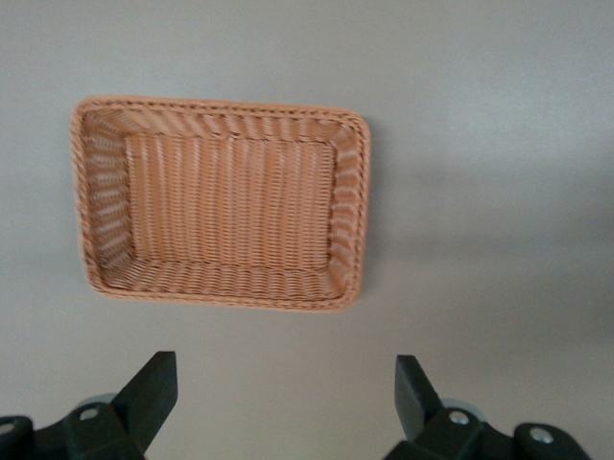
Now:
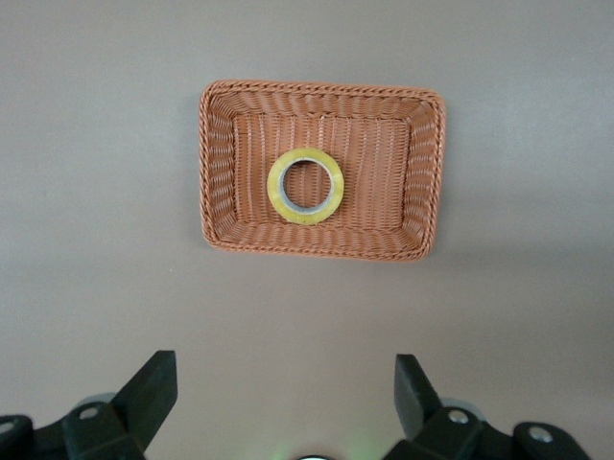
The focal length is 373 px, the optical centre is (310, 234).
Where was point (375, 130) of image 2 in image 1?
[294, 155]
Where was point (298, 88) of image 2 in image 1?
[192, 107]
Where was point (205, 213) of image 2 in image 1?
[86, 255]
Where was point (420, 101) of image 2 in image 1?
[340, 123]
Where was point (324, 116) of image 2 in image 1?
[233, 138]
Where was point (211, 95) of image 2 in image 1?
[84, 113]
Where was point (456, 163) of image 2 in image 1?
[390, 193]
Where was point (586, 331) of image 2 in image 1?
[537, 379]
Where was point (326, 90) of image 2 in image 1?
[226, 110]
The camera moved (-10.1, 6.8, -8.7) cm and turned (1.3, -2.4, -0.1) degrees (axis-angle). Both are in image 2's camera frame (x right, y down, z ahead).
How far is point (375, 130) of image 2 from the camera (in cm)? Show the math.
Same point in image 1: (294, 155)
Lens distortion: small
With the camera's turn undone = (294, 155) rotated by (-1.3, 2.4, 0.1) degrees = (310, 164)
Parallax in x = 310 - 375 = -65 px
Pixels from centre = 310 - 310 = 0 px
Depth = (focal length * move right - pixels from centre * move ahead) / parallax = (373 * (-10.1) - 0 * (-8.7)) / (-65) = (-3767.3 - 0) / (-65) = -3767.3 / (-65) = 58.0 cm
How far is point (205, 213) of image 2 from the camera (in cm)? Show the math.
Same point in image 1: (86, 255)
Lens distortion: small
With the camera's turn undone = (86, 255) rotated by (-1.3, 2.4, 0.1) degrees = (106, 263)
Parallax in x = 106 - 205 = -99 px
Pixels from centre = 106 - 310 = -204 px
Depth = (focal length * move right - pixels from centre * move ahead) / parallax = (373 * (-10.1) - (-204) * (-8.7)) / (-99) = (-3767.3 - 1774.8) / (-99) = -5542.1 / (-99) = 56.0 cm
